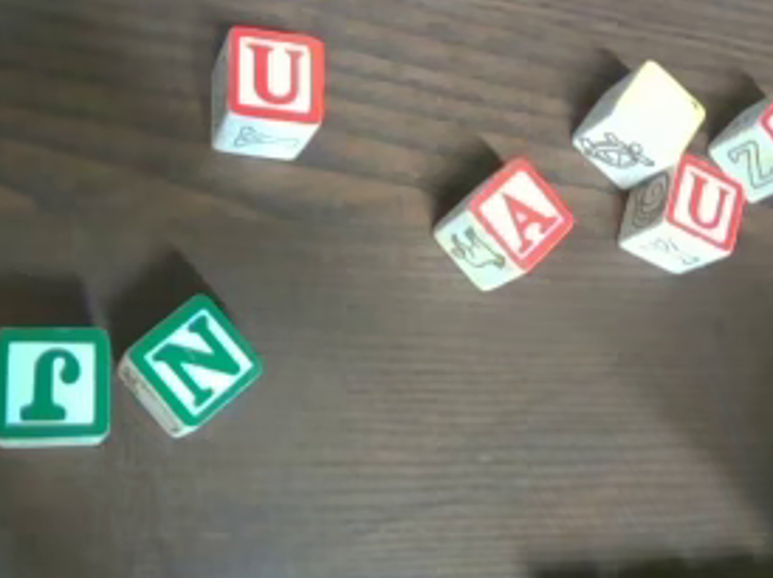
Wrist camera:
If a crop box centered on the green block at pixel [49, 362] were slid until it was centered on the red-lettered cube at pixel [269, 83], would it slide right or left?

right

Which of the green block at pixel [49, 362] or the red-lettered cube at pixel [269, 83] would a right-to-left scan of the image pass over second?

the green block

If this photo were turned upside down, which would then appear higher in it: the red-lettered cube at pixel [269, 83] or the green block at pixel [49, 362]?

the green block

